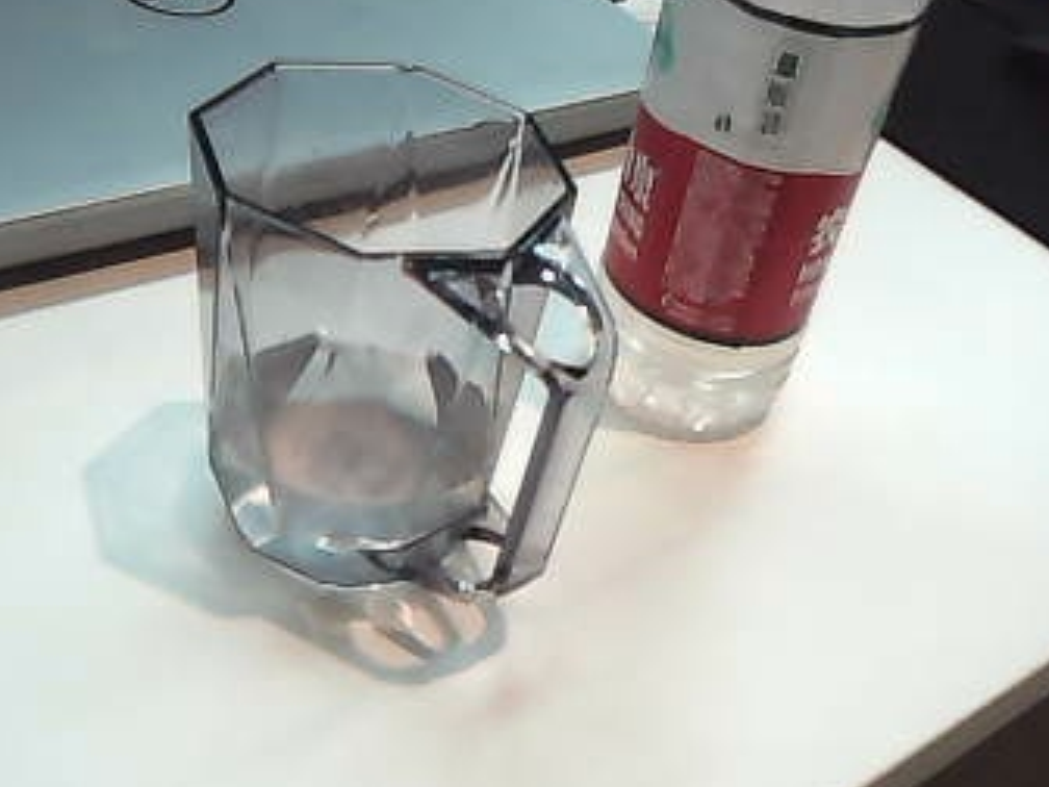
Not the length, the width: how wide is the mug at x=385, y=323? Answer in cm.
About 9.0 cm, judging by the image.

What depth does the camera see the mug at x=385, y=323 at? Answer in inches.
Around 11.2 in.

